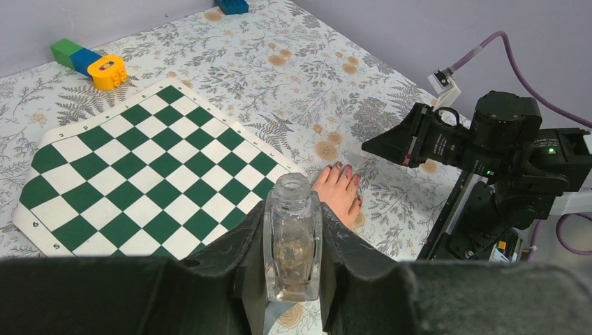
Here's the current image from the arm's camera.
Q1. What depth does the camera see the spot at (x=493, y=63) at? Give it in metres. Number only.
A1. 0.67

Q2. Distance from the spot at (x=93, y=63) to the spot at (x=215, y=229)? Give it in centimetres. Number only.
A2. 37

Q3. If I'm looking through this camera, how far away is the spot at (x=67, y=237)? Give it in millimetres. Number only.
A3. 380

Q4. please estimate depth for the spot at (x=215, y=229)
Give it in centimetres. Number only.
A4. 44

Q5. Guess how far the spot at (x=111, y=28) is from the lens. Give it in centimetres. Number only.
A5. 60

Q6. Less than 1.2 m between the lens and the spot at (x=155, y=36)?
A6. yes

